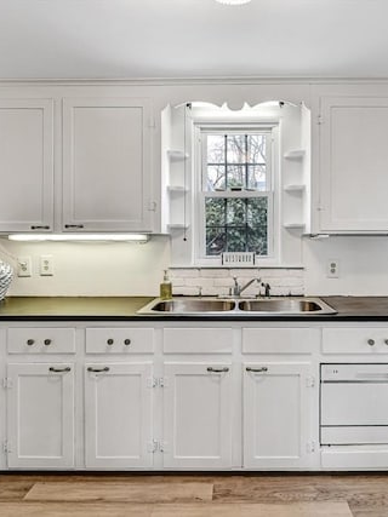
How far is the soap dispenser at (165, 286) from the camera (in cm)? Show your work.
Endpoints: (166, 269), (166, 300)
Actual span ≈ 20.1 cm
Span in the image = 300 - 269 = 31 px
Focal length ≈ 470 px
Distance = focal length · actual span / span in the image = 470 · 20.1 / 31 = 304.7 cm
